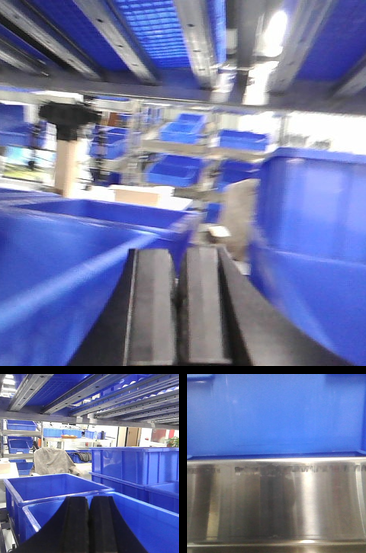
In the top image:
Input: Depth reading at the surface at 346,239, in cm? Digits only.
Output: 55.2
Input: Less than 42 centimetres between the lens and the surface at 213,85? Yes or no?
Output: No.
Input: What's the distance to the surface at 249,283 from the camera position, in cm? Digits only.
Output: 10.4
